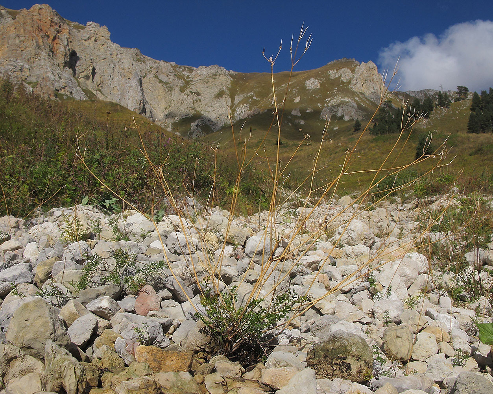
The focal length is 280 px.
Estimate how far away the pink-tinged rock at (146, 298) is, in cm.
224.8
